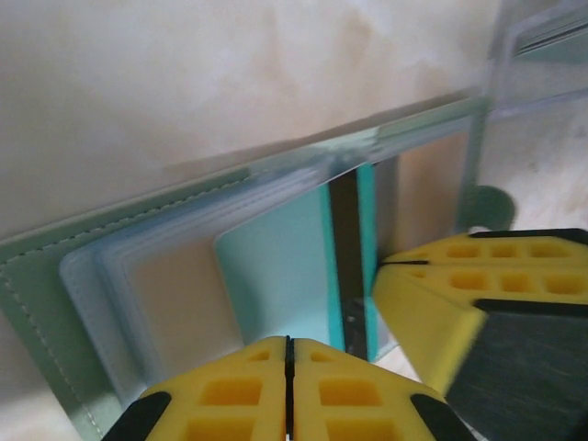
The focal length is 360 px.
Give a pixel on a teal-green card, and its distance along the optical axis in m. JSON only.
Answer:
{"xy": [276, 276], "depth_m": 0.107}

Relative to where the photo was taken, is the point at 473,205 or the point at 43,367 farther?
the point at 473,205

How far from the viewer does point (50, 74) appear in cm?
6.4

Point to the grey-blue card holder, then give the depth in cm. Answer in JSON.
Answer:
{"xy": [37, 276], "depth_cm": 7.3}

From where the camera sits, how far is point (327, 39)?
0.304ft

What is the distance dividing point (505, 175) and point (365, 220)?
0.328 feet

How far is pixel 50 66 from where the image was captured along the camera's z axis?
2.49 inches

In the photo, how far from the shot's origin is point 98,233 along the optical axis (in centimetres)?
7.7

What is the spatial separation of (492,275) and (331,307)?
52 mm

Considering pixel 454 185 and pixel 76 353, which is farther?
pixel 454 185

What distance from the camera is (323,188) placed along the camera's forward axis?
10.6 cm

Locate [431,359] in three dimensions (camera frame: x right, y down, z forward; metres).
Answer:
(0.042, 0.039, 0.104)

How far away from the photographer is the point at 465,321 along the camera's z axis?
93mm

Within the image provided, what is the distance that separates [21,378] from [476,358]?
111mm

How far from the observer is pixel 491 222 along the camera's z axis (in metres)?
0.172

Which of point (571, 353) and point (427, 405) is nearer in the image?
point (427, 405)

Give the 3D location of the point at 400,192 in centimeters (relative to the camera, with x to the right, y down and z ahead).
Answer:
(4.0, -1.1, 12.8)

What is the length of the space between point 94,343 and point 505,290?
11.1 centimetres

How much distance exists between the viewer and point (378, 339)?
151 mm
